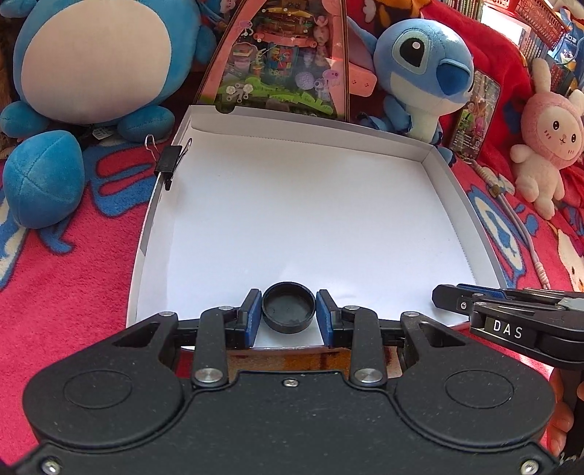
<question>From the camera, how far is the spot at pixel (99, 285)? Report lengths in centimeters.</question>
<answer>14.9 centimeters.</answer>
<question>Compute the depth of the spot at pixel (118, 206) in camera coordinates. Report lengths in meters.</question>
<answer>0.187 meters.</answer>
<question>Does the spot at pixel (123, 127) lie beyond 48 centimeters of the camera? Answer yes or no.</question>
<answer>No.</answer>
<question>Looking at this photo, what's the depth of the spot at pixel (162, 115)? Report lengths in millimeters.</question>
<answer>234 millimeters.</answer>
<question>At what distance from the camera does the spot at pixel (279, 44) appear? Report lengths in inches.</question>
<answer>8.8 inches.</answer>
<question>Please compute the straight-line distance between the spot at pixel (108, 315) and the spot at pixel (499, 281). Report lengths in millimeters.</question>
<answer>322 millimeters.</answer>
